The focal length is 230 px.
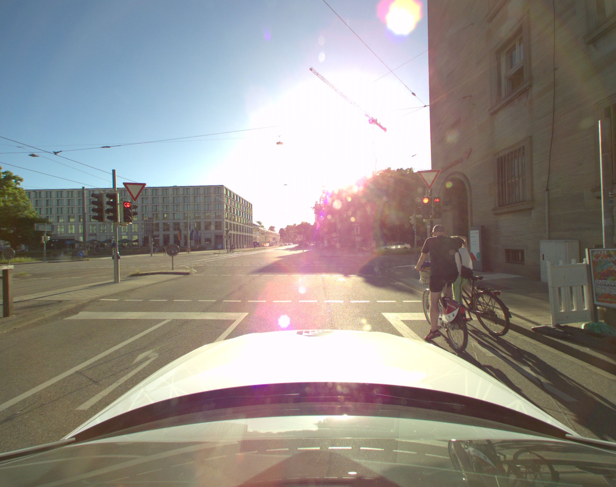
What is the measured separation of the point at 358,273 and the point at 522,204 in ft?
22.8

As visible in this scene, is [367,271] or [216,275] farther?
[367,271]

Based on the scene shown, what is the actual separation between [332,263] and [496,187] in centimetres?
1107

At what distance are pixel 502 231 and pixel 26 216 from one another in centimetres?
6281

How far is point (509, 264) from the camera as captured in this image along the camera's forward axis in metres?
8.80

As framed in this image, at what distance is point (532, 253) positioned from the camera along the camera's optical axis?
788 centimetres

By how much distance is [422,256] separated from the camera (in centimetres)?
407

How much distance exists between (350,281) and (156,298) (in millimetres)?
6672

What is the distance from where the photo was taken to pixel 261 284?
29.6 ft

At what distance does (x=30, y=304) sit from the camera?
6.01m

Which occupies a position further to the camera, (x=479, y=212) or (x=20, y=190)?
(x=20, y=190)

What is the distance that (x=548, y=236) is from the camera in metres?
7.30

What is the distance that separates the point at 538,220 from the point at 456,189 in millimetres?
6594

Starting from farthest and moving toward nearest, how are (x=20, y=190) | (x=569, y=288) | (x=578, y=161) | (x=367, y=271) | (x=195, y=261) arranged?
(x=20, y=190) → (x=195, y=261) → (x=367, y=271) → (x=578, y=161) → (x=569, y=288)

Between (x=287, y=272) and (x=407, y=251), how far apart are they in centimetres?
1641

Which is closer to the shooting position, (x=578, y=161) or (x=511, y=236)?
(x=578, y=161)

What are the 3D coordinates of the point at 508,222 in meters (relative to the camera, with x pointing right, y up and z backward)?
(7.53, 0.75, -8.85)

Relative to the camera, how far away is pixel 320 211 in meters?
47.8

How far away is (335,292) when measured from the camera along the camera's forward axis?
7.37 meters

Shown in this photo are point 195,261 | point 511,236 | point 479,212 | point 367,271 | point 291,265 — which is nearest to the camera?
point 511,236

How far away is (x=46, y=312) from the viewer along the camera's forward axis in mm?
5066

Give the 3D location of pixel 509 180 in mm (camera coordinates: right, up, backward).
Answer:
(7521, 2327, -8783)

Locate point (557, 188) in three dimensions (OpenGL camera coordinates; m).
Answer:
(7.47, 1.61, -7.02)
